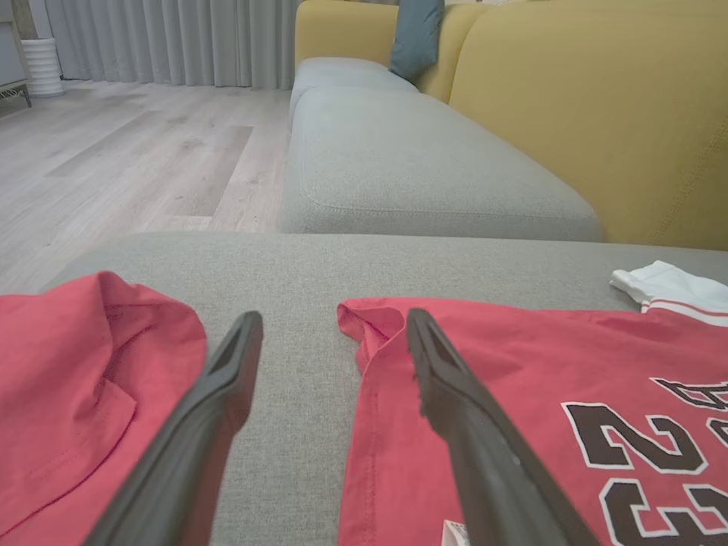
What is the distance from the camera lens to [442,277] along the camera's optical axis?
0.366 metres

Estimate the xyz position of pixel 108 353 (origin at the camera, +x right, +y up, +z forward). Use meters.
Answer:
(-0.140, -0.044, 0.189)

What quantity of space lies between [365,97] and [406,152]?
23.61 inches

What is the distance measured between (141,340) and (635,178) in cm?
78.8

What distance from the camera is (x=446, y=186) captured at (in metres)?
0.651

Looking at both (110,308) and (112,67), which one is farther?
(112,67)

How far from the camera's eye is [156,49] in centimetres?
305.7

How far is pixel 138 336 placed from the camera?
0.703 ft

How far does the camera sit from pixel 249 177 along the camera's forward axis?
1.530 m

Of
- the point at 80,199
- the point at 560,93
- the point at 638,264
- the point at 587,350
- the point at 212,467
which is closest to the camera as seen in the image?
the point at 212,467

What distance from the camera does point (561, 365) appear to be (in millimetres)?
270

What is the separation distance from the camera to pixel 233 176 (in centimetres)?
152.6

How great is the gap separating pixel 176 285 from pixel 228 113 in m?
2.485

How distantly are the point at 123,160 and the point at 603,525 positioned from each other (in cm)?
192.2

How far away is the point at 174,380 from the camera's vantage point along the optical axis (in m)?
0.205

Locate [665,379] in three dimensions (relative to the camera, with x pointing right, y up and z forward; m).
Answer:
(0.217, -0.077, 0.274)

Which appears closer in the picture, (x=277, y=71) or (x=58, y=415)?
(x=58, y=415)

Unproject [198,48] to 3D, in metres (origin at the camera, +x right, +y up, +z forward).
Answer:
(-1.422, 1.940, 3.106)

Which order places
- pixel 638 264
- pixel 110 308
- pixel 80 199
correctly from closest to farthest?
pixel 110 308, pixel 638 264, pixel 80 199

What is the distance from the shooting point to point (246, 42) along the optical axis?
3153 millimetres

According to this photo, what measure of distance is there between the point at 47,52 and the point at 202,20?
121.0 centimetres

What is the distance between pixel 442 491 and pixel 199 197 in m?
1.359

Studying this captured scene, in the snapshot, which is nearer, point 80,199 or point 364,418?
point 364,418
